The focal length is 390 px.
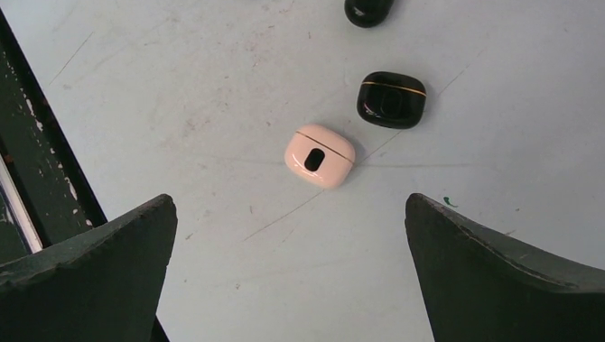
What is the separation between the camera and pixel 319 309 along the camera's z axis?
1.017 ft

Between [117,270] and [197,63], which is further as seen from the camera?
[197,63]

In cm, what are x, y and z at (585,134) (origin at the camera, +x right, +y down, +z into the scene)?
(22.4, -2.9, 31.1)

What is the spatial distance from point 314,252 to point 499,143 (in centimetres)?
17.3

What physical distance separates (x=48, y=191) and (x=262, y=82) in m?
0.221

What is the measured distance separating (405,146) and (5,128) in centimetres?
37.8

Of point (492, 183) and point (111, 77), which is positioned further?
point (111, 77)

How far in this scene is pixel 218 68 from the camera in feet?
1.158

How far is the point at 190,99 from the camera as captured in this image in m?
0.351

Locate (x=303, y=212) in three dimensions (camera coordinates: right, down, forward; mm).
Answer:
(1, 34, 323)

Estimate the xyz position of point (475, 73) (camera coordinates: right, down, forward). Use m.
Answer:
(0.146, -0.082, 0.328)

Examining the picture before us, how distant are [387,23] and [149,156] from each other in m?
0.245

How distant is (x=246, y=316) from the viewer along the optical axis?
315 mm

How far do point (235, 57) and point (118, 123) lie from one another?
0.410ft

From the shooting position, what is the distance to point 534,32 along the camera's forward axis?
1.077 ft

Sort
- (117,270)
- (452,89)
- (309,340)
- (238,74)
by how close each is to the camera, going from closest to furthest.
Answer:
1. (117,270)
2. (309,340)
3. (452,89)
4. (238,74)

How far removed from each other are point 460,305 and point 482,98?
264 mm

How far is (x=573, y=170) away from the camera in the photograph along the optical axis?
30.7cm

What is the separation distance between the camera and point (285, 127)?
33.7 cm

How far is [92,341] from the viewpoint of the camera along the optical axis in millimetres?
88

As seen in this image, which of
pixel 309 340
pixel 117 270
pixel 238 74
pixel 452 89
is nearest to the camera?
pixel 117 270

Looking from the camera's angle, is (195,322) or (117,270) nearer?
(117,270)

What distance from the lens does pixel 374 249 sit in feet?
1.026
